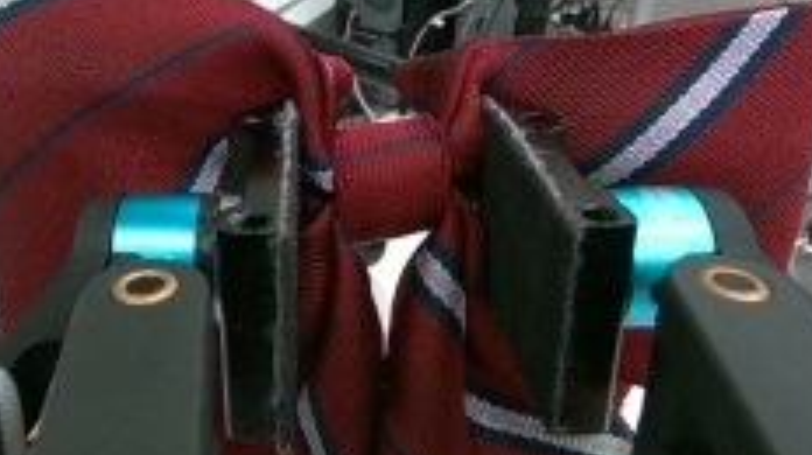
Query: I need the width of the knot at (390, 155).
Result: About 1.5 centimetres.
Query: What's the z-distance of the dark red necktie at (117, 57) from the camera?
Result: About 9.9 centimetres.
Query: What's the distance between the knot at (390, 155) and the dark red necktie at (117, 57)?
Result: About 3.8 centimetres.
